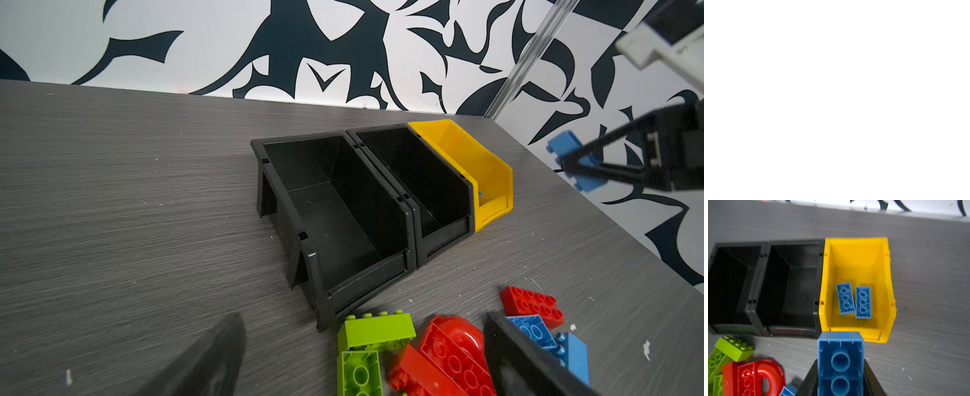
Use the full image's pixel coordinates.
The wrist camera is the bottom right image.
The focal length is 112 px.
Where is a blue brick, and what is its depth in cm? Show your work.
Position in the image: (839, 350)
Opposite edges: (817, 365), (863, 365)
Size in the image = 863 − 817 = 46 px
Real size ≈ 3.1 cm
Depth = focal length × real size / size in the image = 112 × 3.1 / 46 = 7.5 cm
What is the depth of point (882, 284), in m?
0.21
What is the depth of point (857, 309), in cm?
23.5
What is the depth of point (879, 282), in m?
0.23
